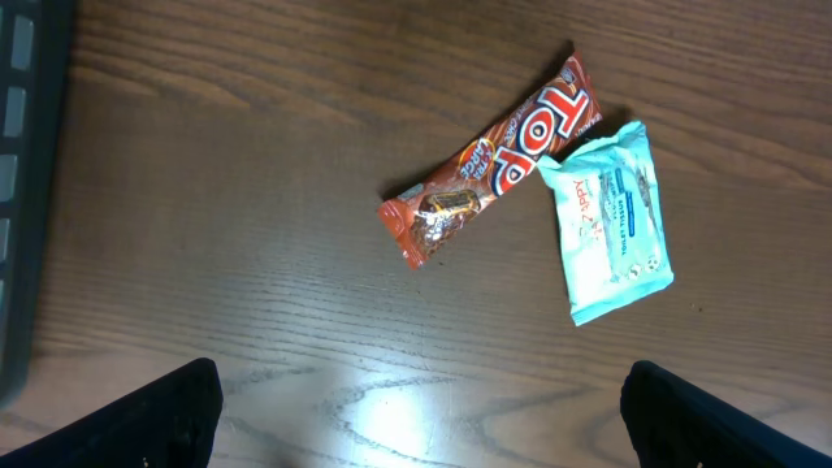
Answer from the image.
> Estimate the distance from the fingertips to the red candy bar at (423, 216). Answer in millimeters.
about 193 millimetres
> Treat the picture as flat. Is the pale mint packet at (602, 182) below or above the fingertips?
above
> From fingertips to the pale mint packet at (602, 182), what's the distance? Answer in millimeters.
about 231 millimetres
